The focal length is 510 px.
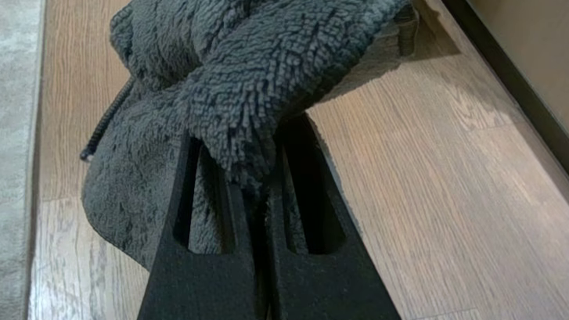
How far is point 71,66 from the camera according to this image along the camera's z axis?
38.44 inches

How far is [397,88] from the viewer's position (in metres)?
1.023

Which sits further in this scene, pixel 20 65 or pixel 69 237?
pixel 20 65

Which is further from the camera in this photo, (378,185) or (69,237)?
(378,185)

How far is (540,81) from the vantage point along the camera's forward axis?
0.938 m

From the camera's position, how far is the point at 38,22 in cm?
103.5

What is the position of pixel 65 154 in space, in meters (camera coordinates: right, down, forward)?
(-0.396, -0.009, 0.862)

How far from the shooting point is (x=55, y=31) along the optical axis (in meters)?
1.027

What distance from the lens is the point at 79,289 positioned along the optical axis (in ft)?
2.423

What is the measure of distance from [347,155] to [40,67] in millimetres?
638

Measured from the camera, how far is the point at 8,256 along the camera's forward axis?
2.449 feet

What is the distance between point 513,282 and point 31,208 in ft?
2.512

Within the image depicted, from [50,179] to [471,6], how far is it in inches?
34.91

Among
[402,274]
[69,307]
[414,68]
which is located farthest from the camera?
[414,68]

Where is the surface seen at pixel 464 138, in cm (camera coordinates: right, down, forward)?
(31.9, -4.2, 97.0)

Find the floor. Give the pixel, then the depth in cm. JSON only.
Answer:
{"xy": [451, 206], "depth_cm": 88.9}

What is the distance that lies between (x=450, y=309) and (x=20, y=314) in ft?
2.045

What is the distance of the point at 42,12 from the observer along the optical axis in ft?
3.452
